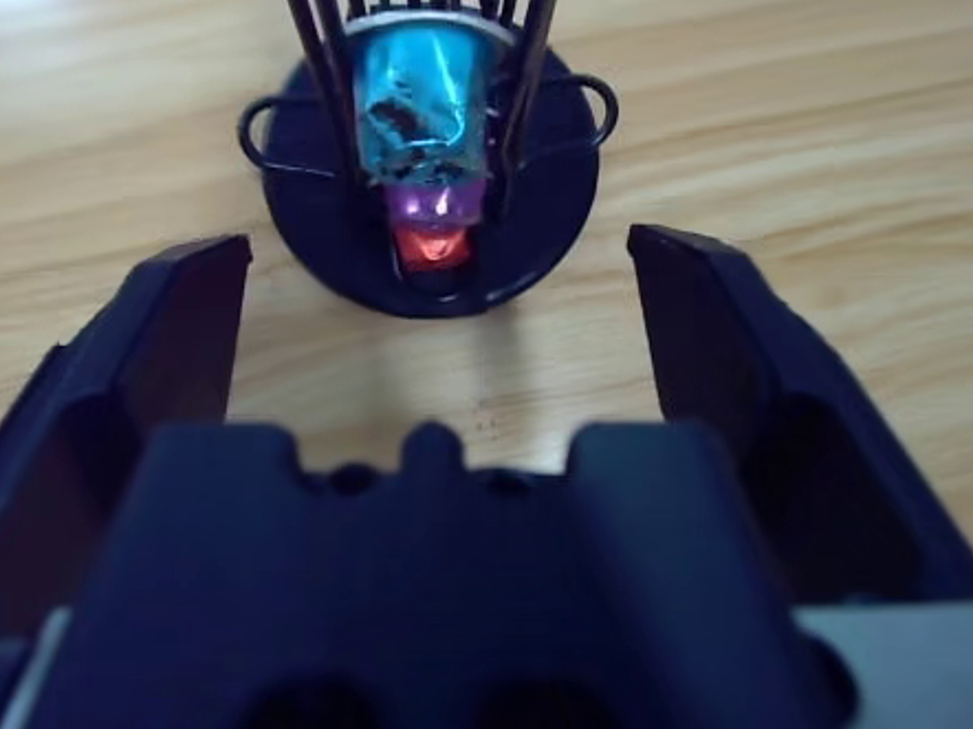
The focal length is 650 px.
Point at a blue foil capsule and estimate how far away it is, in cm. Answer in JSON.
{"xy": [423, 69], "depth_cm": 11.5}
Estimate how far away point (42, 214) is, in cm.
21.6
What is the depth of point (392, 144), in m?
0.117
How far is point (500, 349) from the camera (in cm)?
20.5
